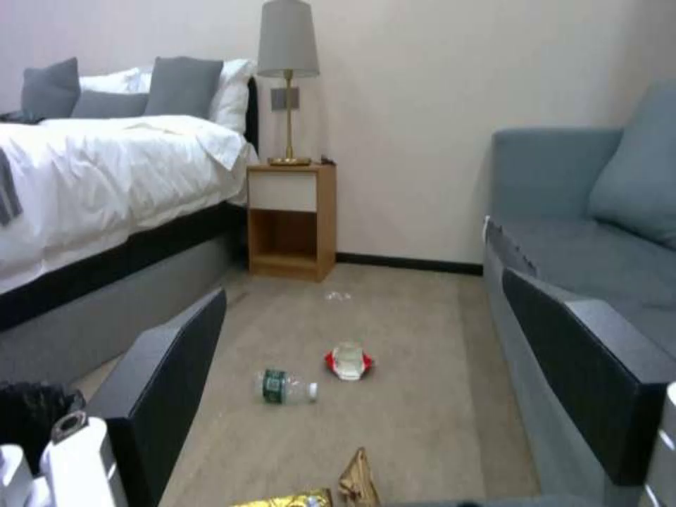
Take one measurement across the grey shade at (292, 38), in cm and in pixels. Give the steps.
Real size ≈ 25.9 cm
Edges: (260, 38), (314, 38)
Size in the image = 314 − 260 = 54 px
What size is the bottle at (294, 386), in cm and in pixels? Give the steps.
Real size ≈ 17.1 cm
Edges: (255, 386), (317, 386)
Size in the image = 317 − 255 = 62 px
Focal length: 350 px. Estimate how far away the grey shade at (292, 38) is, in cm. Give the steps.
Distance from the camera = focal length × real size / size in the image = 350 × 25.9 / 54 = 167.9 cm
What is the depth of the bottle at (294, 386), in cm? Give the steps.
Distance from the camera = focal length × real size / size in the image = 350 × 17.1 / 62 = 96.5 cm
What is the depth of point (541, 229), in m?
1.201
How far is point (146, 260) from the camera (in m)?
1.260
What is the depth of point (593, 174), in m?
1.489
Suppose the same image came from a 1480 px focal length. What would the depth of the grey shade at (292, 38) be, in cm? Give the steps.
Distance from the camera = focal length × real size / size in the image = 1480 × 25.9 / 54 = 709.9 cm
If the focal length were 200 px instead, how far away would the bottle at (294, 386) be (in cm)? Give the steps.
Distance from the camera = focal length × real size / size in the image = 200 × 17.1 / 62 = 55.2 cm
